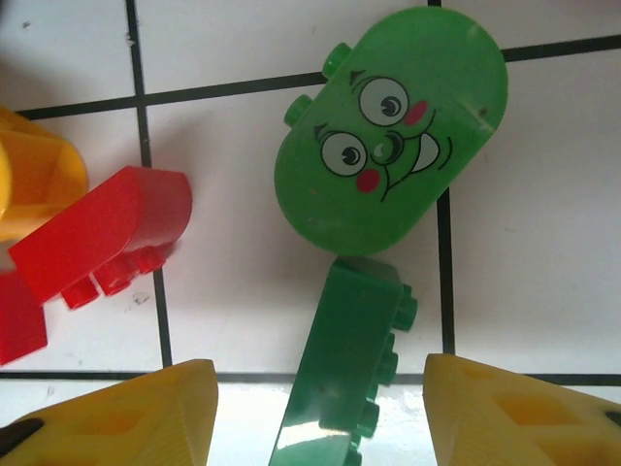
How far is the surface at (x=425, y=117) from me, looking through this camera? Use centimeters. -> Depth: 8.8cm.
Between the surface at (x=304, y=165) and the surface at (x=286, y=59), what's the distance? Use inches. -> That's roughly 1.9in.
